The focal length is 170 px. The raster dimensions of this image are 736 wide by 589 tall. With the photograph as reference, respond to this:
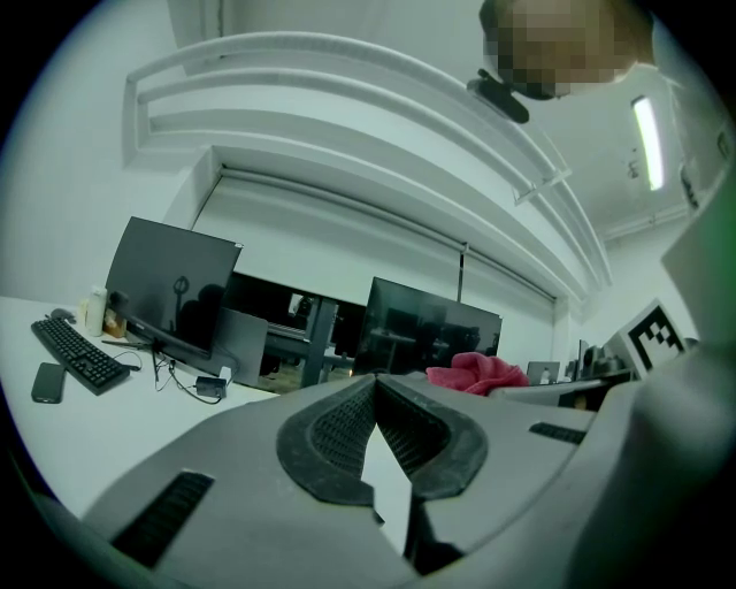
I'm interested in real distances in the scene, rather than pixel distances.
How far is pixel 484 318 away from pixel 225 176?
1.59 m

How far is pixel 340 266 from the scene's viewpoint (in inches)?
35.66

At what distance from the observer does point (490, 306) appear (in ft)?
3.92

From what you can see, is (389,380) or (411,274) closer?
(389,380)

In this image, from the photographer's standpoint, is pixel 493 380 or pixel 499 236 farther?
pixel 499 236

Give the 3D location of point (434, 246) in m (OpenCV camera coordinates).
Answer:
(0.421, -0.309, 1.099)

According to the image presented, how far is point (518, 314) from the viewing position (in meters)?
1.30

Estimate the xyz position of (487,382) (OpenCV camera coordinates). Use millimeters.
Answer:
(110, 85, 135)

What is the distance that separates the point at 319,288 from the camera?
0.86 m

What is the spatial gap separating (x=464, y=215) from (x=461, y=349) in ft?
2.70

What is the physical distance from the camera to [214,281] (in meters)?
0.41

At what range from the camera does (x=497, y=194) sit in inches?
35.80

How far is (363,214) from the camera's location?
0.98 metres

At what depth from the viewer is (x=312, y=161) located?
72.7 centimetres

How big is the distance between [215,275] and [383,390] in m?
0.57

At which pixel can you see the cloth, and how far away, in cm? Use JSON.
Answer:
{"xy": [474, 372], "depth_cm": 16.1}

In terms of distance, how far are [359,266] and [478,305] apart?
3.020 ft

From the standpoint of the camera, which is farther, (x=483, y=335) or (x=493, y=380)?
(x=483, y=335)
